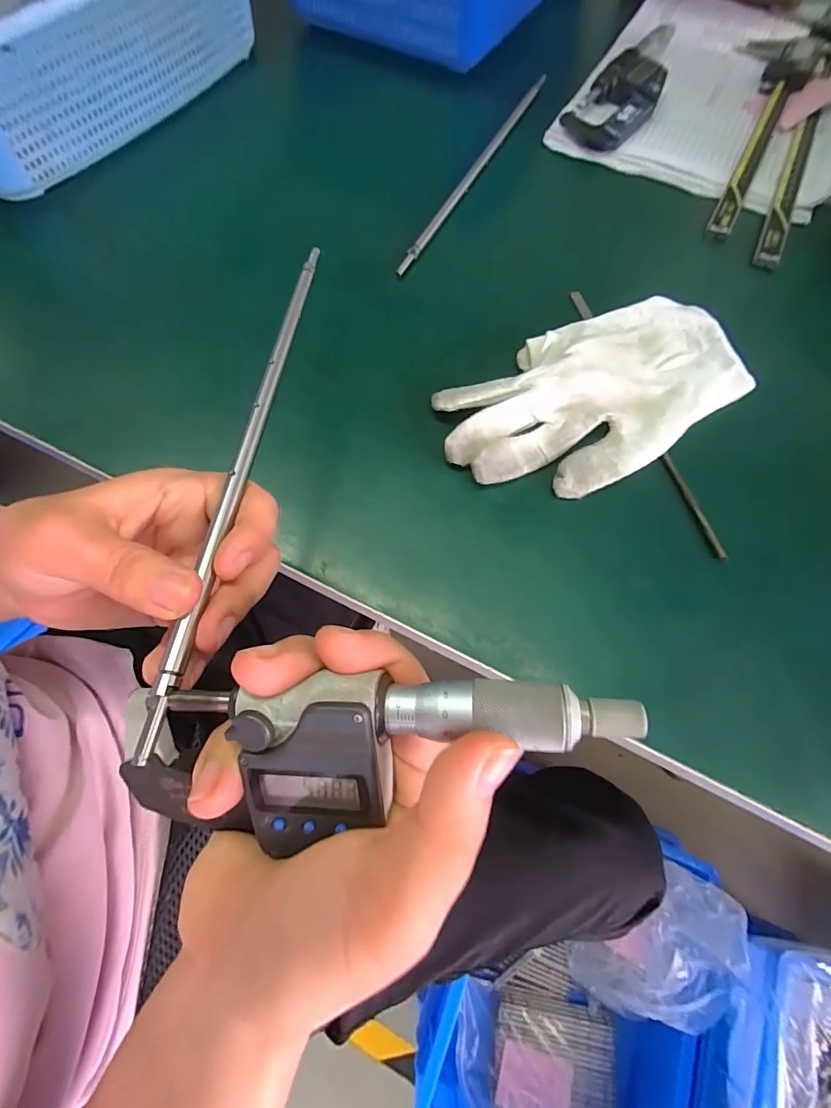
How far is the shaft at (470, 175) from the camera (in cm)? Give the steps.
Endpoints: (544, 75), (397, 275)
Actual size ≈ 19.5 cm
Apparent size = √((544 − 397)² + (275 − 75)²) = 248 px
Focal length ≈ 460 px
Distance = focal length × actual size ÷ apparent size = 460 × 19.5 ÷ 248 = 36.2 cm
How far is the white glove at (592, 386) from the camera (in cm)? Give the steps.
Endpoints: (453, 465), (710, 315)
Actual size ≈ 17.1 cm
Apparent size = √((710 − 453)² + (465 − 315)²) = 298 px
Distance = focal length × actual size ÷ apparent size = 460 × 17.1 ÷ 298 = 26.4 cm
